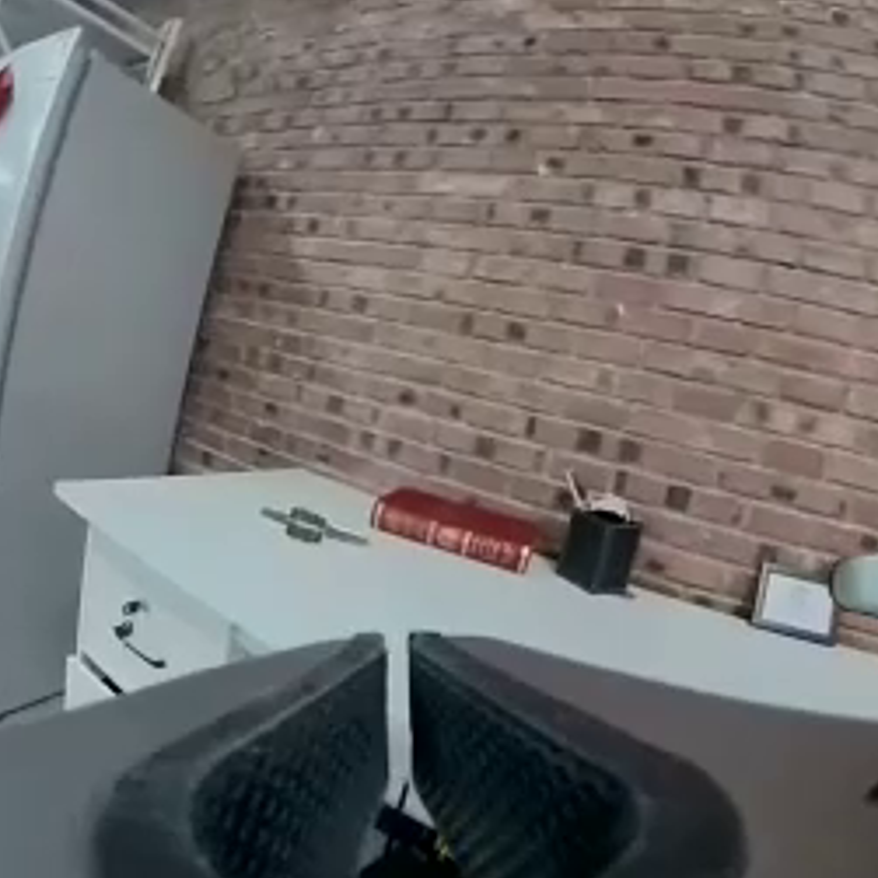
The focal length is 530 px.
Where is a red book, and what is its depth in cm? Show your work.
Position in the image: (421, 515)
Edges: (376, 501), (532, 550)
Span in the image = √((532 - 376)² + (550 - 501)²) = 164 px
Real span ≈ 26.9 cm
Depth = focal length · real span / span in the image = 530 · 26.9 / 164 = 86.9 cm
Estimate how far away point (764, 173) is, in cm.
80.0
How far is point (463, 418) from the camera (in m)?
1.039
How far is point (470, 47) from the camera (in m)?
1.096
